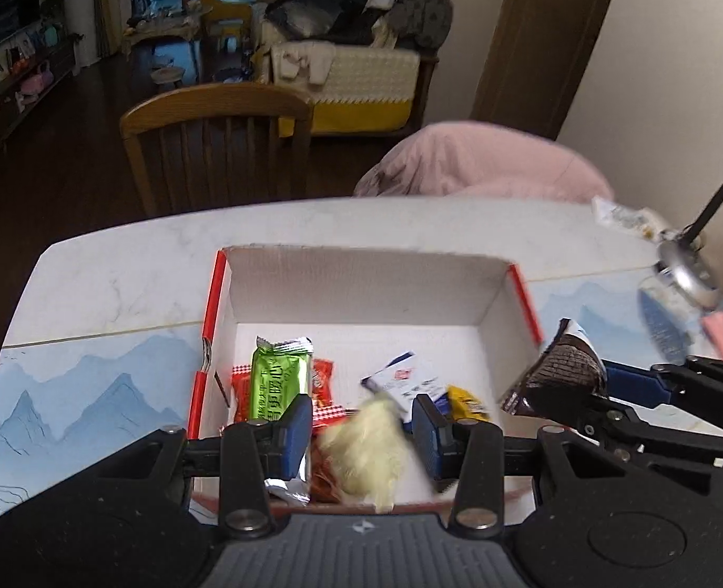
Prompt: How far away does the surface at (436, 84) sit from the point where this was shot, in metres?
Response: about 1.91 metres

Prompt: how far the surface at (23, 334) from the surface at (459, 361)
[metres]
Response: about 0.53 metres

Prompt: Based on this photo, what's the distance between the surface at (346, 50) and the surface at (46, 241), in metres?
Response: about 1.68 metres

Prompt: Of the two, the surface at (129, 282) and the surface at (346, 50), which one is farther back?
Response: the surface at (346, 50)

